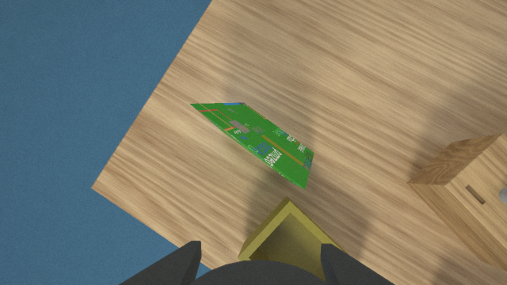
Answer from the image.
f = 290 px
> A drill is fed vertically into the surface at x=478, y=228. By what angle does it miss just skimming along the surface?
roughly 0°
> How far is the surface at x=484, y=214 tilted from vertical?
roughly 90°
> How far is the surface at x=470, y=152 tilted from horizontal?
roughly 90°
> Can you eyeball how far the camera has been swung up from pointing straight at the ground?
roughly 7°
